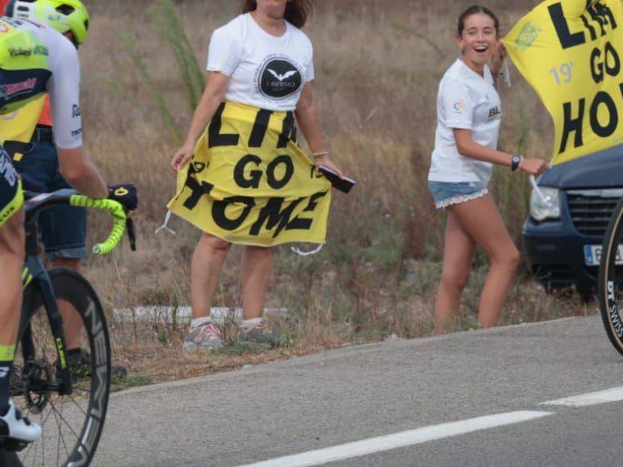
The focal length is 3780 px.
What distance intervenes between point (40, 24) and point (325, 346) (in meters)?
5.86

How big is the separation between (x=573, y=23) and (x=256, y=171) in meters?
2.15

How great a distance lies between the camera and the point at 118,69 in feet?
142

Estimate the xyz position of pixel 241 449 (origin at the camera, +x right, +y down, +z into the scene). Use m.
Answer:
(-0.26, 0.79, 13.87)

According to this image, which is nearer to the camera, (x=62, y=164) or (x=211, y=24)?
(x=62, y=164)

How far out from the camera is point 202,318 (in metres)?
18.8

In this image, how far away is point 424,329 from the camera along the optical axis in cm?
1976

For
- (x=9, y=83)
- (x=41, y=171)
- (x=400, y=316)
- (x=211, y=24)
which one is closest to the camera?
(x=9, y=83)

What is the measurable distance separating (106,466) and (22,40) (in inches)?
91.2

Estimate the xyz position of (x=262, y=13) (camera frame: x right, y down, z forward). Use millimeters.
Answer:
(-247, -1117, 19194)

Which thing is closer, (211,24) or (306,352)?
(306,352)

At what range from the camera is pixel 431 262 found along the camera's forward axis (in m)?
26.3

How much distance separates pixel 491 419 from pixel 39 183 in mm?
2988

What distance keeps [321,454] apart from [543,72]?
6.64 metres

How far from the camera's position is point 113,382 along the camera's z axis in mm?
16567

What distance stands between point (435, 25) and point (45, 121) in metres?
36.6

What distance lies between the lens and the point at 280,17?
63.5 ft

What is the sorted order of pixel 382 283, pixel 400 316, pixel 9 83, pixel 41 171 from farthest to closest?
pixel 382 283 → pixel 400 316 → pixel 41 171 → pixel 9 83

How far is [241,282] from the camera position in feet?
78.7

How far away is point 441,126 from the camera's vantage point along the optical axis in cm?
1977

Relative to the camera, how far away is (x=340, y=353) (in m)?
17.8

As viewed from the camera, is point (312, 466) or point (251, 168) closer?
point (312, 466)

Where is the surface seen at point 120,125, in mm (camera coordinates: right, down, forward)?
(-1884, -1067, 37235)
